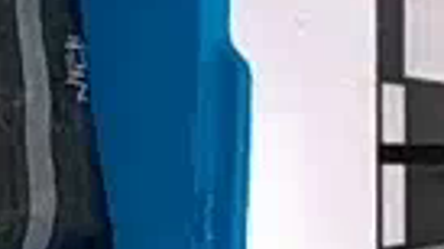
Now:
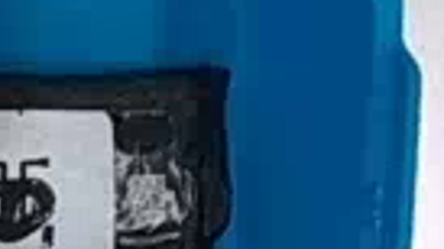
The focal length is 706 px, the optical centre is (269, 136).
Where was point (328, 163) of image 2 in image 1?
[153, 170]
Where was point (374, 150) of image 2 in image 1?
[204, 153]
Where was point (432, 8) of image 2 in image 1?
[252, 15]
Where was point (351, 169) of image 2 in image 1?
[179, 175]
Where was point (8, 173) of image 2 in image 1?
out of view
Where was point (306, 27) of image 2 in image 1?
[124, 21]
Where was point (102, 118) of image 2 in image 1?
moved
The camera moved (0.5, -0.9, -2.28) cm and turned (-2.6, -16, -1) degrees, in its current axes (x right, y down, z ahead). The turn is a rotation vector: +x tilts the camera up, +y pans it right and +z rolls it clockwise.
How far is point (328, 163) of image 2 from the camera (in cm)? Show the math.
Same point in image 1: (153, 170)
Lens distortion: small
With the camera's turn undone = (153, 170) rotated by (2.6, 16, 1) degrees = (351, 137)
Shift in y = 137 - 163 = -26 px
Pixels from centre = 137 - 136 = 1 px
Depth = (focal length * move down - pixels from centre * move ahead) / shift = (706 * (-0.9) - 1 * (-2.28)) / (-26) = (-635.4 - (-2.28)) / (-26) = -633.12 / (-26) = 24.4 cm
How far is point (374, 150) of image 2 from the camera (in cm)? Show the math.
Same point in image 1: (204, 153)
Lens distortion: small
With the camera's turn undone = (204, 153) rotated by (2.6, 16, 1) degrees = (403, 121)
Shift in x = 403 - 374 = 29 px
Pixels from centre = 403 - 269 = 134 px
Depth = (focal length * move right - pixels from centre * move ahead) / shift = (706 * 0.5 - 134 * (-2.28)) / 29 = (353 - (-305.52)) / 29 = 658.52 / 29 = 22.7 cm
